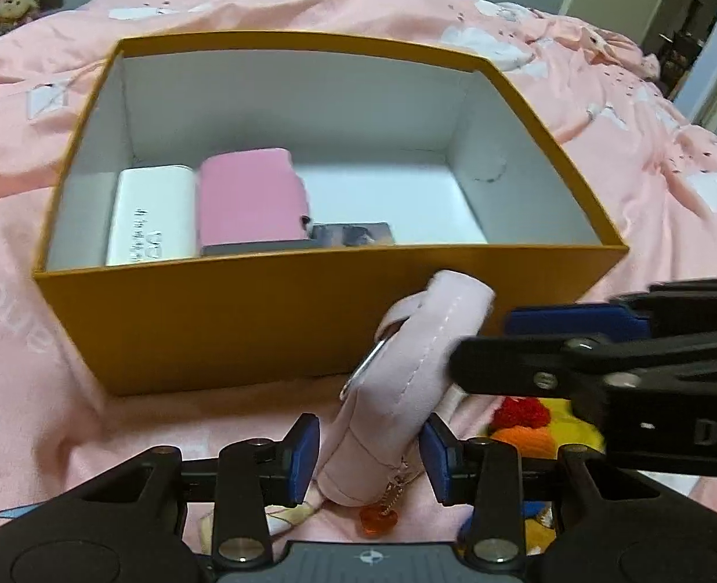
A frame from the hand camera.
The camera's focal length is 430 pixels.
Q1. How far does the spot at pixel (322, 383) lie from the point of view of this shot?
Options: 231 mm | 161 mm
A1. 231 mm

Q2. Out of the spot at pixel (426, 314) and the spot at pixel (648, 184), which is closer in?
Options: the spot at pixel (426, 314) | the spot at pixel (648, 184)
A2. the spot at pixel (426, 314)

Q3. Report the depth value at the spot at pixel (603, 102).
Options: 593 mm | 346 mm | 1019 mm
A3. 593 mm

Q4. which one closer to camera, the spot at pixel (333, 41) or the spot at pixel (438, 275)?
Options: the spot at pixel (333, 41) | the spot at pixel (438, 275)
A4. the spot at pixel (438, 275)

